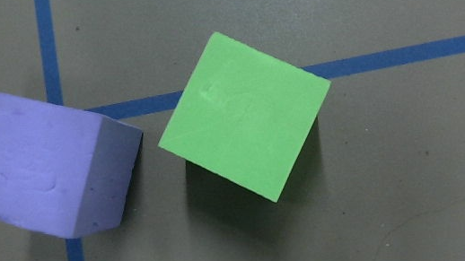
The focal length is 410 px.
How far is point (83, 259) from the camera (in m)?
0.250
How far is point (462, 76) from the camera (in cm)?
24.1
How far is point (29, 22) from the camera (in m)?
0.263
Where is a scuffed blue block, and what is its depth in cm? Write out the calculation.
Location: (50, 168)
Edges: (36, 231), (66, 107)
Size in the image = √((66 − 36)² + (231 − 107)²) = 128 px
Real size ≈ 6.0 cm
Depth = focal length × real size / size in the image = 410 × 6.0 / 128 = 19.2 cm
